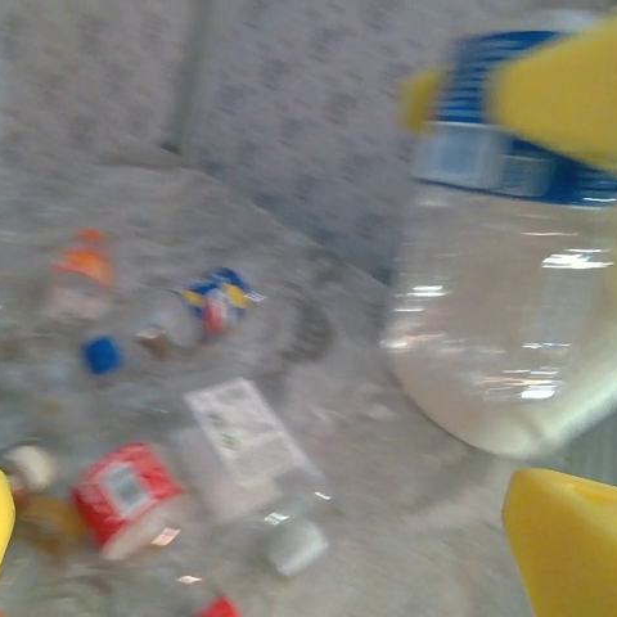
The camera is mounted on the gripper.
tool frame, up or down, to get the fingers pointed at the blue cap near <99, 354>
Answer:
In the end effector's frame, the vertical direction toward the blue cap near <99, 354> is down.
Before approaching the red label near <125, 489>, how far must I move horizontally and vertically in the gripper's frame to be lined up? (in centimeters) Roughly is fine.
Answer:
Move the gripper 8 cm left and 17 cm down.
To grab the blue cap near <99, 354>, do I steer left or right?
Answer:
Left for the blue cap near <99, 354>.
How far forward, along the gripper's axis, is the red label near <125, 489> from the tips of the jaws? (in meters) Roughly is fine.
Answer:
The red label near <125, 489>: 0.17 m.
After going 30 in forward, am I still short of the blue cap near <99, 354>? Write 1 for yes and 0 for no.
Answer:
0
